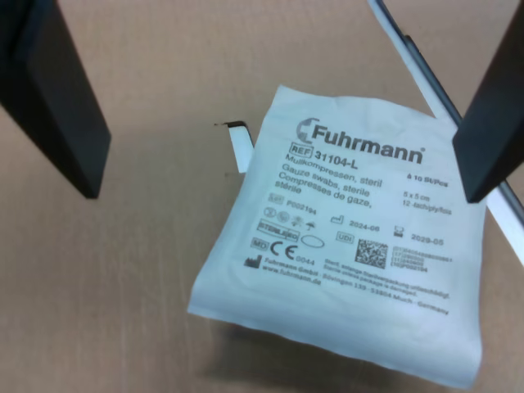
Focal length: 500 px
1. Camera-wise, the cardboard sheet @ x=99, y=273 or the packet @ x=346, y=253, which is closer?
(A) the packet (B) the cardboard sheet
A
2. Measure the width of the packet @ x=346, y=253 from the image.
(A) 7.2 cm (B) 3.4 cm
A
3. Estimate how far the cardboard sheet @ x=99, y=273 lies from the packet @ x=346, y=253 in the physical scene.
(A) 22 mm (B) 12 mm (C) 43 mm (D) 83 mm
D
